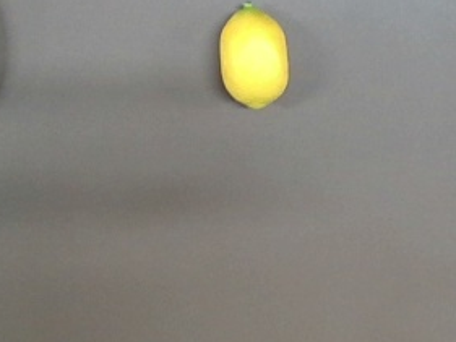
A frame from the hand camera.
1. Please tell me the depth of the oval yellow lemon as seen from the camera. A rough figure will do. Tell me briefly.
Maybe 53 centimetres.
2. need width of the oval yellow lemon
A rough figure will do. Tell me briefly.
Looks like 6 centimetres.
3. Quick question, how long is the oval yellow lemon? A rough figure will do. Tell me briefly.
I'd put the oval yellow lemon at 9 centimetres.
